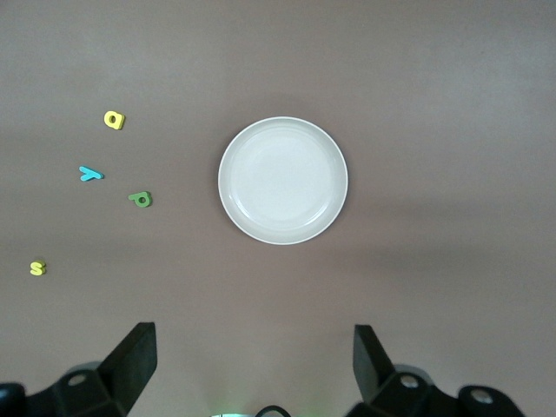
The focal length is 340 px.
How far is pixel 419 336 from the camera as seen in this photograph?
23.98 inches

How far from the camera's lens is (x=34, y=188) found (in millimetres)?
544

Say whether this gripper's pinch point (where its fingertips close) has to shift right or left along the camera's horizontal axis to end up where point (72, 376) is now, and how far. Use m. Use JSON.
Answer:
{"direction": "left", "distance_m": 0.056}

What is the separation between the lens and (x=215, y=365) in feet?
2.06

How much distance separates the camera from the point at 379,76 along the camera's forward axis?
49.8 cm

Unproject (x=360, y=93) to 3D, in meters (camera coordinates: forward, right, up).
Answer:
(0.505, 0.120, 0.175)

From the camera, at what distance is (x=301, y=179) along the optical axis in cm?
53.4

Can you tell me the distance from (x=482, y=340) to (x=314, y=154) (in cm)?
46.5

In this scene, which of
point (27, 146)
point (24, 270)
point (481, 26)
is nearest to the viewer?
point (481, 26)

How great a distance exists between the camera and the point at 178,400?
0.65m

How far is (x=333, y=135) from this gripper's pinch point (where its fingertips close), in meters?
0.41

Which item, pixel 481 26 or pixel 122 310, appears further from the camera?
pixel 122 310

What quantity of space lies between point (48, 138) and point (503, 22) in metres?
0.71

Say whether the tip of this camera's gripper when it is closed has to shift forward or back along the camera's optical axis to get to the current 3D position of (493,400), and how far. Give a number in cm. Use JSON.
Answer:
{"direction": "back", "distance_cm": 7.1}

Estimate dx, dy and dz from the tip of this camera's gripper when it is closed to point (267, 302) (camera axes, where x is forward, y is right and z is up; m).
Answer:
(0.431, -0.012, -0.105)

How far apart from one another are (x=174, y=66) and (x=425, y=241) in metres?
0.49

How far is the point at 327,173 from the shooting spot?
527mm

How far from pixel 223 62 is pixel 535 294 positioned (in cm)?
65.3

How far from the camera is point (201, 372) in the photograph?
0.63 meters

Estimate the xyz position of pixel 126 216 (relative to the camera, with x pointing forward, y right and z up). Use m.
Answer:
(0.556, -0.255, -0.011)

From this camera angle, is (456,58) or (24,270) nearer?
(456,58)

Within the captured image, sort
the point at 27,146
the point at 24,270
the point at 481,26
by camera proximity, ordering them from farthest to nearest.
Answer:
1. the point at 24,270
2. the point at 27,146
3. the point at 481,26

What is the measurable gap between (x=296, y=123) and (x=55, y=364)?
0.63 meters

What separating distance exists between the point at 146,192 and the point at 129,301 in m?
0.21

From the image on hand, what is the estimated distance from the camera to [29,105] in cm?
51.2

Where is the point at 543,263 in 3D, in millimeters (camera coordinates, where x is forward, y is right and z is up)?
(572, 452, -92)

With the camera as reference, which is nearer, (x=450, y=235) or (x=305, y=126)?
(x=305, y=126)
